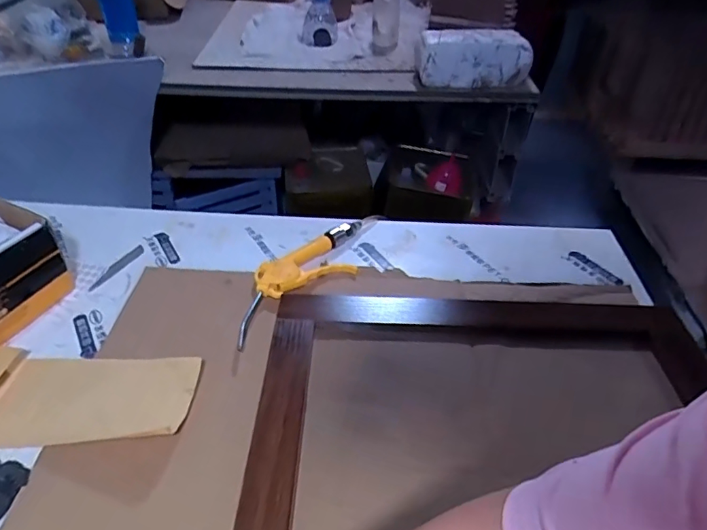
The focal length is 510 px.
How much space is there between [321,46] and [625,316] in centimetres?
122.6

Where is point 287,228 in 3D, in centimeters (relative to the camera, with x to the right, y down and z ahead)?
(-10.1, -5.6, 78.2)

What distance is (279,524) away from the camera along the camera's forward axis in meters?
0.404

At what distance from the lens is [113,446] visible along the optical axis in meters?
0.466

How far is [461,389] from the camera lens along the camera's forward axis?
1.801ft

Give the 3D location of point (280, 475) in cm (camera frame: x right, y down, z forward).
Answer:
(-6.4, 18.5, 44.7)

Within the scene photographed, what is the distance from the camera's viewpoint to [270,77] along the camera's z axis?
1.331m

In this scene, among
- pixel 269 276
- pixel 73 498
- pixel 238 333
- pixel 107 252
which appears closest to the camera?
pixel 73 498

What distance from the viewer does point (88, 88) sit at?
107.4 cm

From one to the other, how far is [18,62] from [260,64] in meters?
0.611

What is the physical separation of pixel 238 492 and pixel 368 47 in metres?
1.358

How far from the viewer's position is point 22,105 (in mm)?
1048

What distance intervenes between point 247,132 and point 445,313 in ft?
3.643

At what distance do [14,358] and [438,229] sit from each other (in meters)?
0.576

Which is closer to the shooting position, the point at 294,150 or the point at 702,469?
the point at 702,469

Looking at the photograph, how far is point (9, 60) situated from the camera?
1.285 metres

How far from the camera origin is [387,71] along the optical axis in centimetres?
134.6

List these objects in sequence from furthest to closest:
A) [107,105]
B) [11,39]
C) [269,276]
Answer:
[11,39] > [107,105] > [269,276]

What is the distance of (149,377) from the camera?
522 mm

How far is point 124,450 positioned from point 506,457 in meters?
0.360

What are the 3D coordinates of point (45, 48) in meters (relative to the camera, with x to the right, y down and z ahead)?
(-0.805, -0.566, 1.325)

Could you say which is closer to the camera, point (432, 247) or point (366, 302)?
point (366, 302)

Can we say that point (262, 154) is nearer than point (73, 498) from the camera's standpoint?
No
